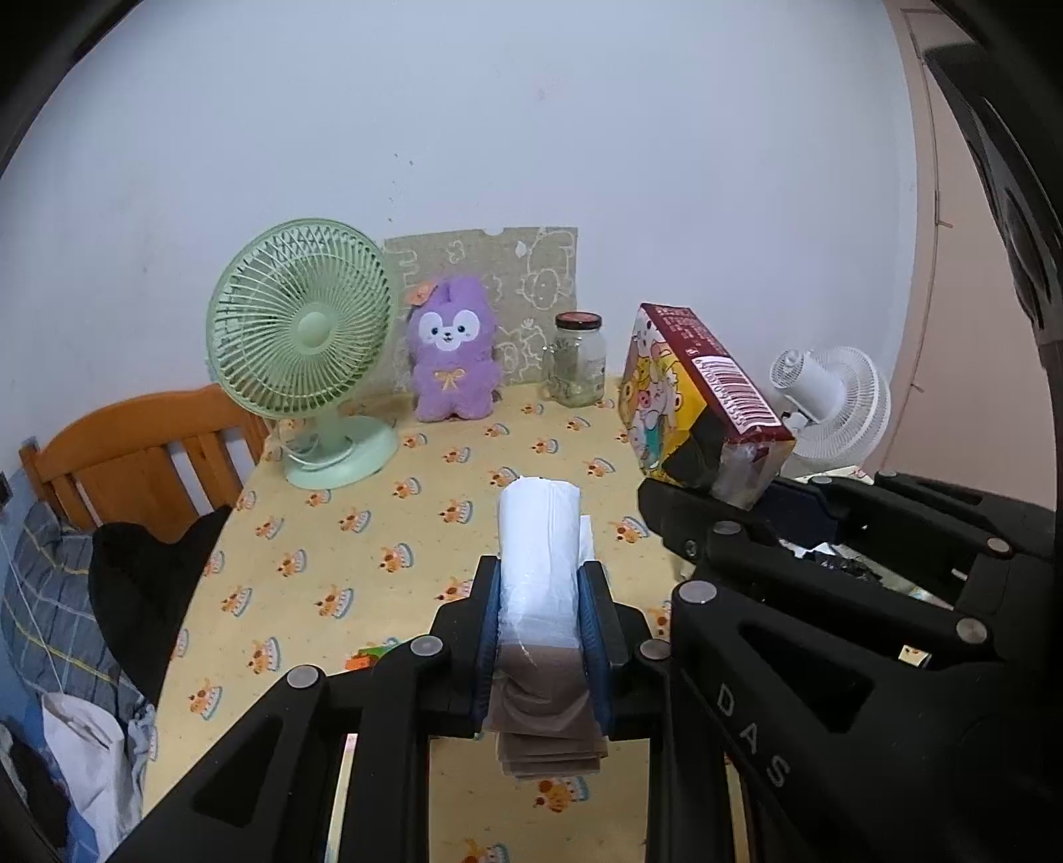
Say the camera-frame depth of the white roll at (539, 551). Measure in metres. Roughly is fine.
0.11 meters.
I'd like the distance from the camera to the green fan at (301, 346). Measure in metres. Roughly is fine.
0.34 meters.
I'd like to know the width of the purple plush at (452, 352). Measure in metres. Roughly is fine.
0.13 meters.
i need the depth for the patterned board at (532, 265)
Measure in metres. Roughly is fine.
0.63 meters.
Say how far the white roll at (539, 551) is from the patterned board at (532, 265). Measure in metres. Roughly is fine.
0.62 meters.
